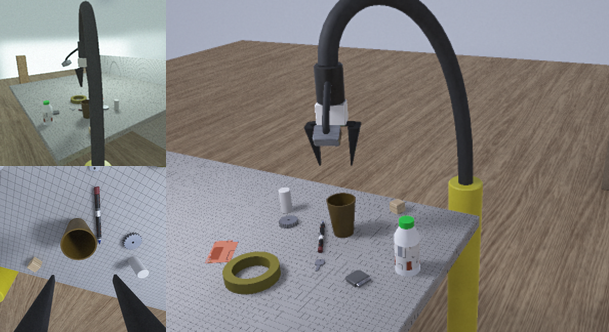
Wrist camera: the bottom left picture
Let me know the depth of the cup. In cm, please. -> 27.7 cm
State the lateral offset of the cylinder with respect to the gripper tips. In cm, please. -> 14.9 cm to the right
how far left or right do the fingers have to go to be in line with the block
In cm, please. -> 11.5 cm to the left
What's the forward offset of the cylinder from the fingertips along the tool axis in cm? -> 13.1 cm
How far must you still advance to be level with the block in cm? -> 14.8 cm
